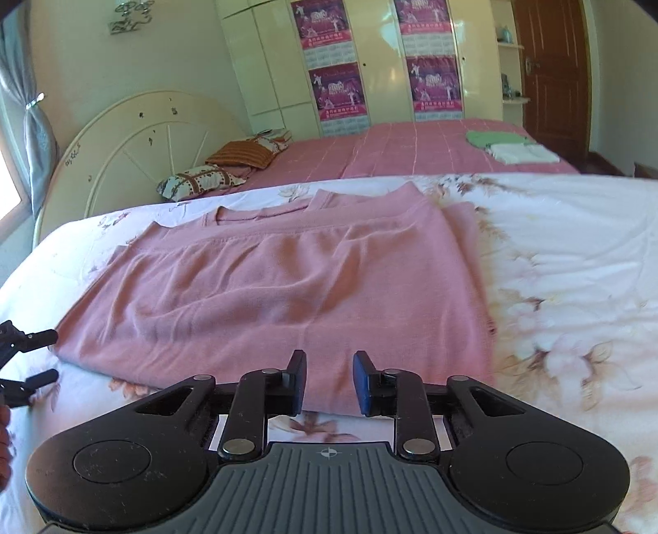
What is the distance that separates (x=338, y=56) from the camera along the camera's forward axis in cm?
181.0

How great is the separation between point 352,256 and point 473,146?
1.208 m

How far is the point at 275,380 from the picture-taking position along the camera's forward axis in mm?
95

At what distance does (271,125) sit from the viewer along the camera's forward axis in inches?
89.17

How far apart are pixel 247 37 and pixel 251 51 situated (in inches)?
5.51

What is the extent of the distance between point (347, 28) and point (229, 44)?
93.4 cm

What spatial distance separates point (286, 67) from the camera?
1917 millimetres

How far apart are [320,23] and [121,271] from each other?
2.272 m

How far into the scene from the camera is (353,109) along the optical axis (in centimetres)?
208.1

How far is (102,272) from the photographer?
1.254 ft

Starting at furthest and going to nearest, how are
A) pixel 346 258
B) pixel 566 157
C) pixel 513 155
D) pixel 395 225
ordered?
pixel 566 157
pixel 513 155
pixel 395 225
pixel 346 258

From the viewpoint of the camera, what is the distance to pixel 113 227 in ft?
1.800

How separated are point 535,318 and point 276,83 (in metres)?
2.496

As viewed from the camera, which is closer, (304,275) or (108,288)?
(304,275)

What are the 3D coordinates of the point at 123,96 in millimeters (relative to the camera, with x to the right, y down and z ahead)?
(-1047, -951, 1066)

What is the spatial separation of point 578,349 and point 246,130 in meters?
2.564

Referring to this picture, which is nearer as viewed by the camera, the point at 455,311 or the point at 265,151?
the point at 455,311

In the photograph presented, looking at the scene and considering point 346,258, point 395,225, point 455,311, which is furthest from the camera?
point 395,225

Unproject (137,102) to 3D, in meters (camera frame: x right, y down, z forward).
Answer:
(-0.978, -0.926, 1.129)

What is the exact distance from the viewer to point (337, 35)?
66.65 inches

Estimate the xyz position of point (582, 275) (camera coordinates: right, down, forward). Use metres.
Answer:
(0.222, -0.009, 0.204)

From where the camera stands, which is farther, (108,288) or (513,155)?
(513,155)

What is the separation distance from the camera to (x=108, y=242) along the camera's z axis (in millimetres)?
508
